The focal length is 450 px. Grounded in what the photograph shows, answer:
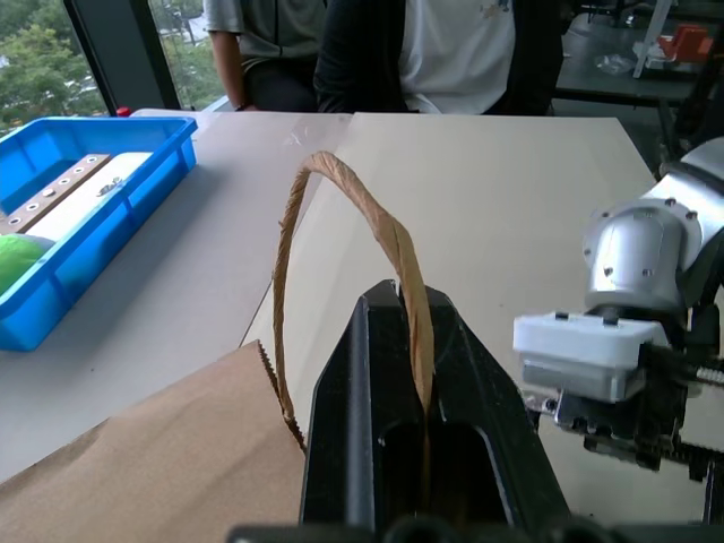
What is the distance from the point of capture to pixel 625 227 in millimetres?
224

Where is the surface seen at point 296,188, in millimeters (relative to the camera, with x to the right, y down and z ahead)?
(-24, -32, 168)

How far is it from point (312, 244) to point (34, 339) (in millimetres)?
247

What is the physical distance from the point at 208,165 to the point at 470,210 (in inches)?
13.64

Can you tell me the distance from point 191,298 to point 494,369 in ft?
1.22

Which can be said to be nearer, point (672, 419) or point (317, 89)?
point (672, 419)

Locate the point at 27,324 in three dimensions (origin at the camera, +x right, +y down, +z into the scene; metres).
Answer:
(-0.264, 0.039, 0.349)

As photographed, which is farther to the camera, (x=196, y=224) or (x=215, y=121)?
(x=215, y=121)

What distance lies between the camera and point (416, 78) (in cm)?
88.6

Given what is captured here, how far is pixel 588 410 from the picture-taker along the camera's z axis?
18.4cm

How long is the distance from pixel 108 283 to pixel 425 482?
434 millimetres

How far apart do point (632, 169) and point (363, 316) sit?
22.08 inches

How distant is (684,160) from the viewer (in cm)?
24.2

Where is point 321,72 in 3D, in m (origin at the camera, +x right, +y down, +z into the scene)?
(-0.080, -0.401, 0.884)

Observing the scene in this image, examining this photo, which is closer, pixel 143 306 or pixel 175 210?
pixel 143 306

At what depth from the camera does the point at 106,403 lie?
1.041 feet

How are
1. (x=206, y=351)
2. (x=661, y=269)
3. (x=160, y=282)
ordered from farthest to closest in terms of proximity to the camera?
(x=160, y=282) > (x=206, y=351) > (x=661, y=269)

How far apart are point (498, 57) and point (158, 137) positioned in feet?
2.14

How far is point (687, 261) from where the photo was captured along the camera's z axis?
0.21 m

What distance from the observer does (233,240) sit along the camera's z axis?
460mm

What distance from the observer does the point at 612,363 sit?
0.544 ft

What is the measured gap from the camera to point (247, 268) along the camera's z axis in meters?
0.42

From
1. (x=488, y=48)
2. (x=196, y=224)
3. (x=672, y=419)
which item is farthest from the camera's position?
(x=488, y=48)
